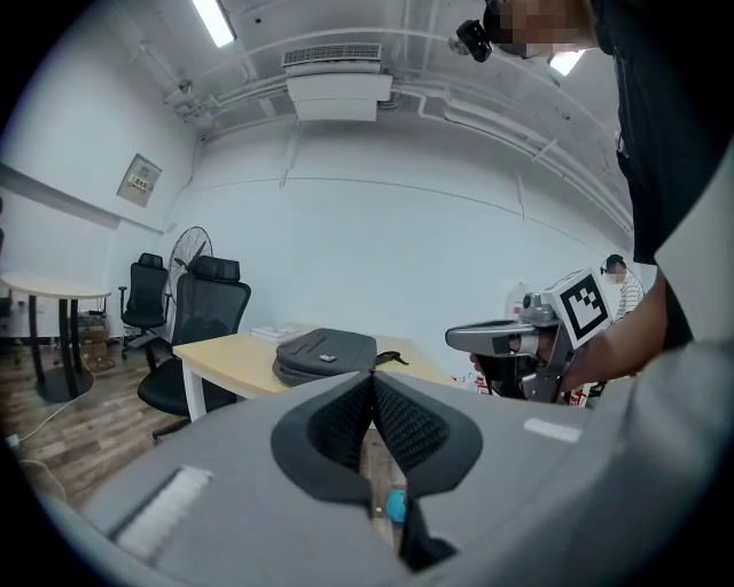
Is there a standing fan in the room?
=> Yes, there is a large fan near the wall behind the black chairs.
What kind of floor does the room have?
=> The room has a wood-look plank floor.
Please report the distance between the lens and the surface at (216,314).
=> 0.87 metres
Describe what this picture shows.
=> A fisheye view from a gripper with black textured fingers shows a white-walled room with a grey bag on a light wooden table, black mesh chairs, a fan, and a person at the right holding a device with a black-and-white square marker.
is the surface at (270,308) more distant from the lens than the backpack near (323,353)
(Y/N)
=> Y
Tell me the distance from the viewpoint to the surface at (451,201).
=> 1.35 metres
